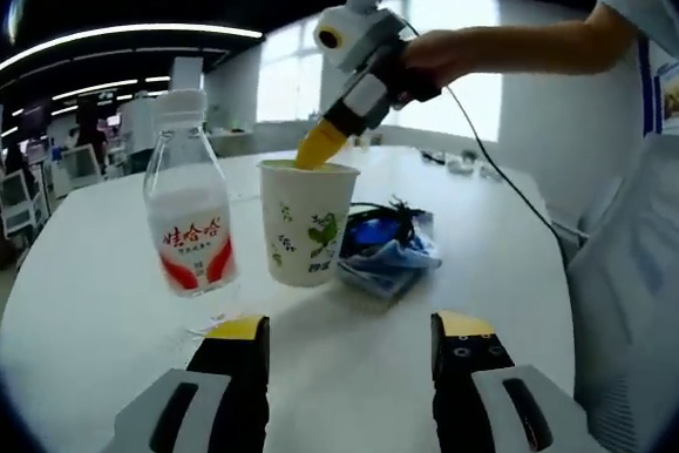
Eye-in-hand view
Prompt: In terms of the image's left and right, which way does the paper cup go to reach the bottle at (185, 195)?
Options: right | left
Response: left

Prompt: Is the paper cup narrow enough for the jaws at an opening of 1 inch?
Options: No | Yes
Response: No

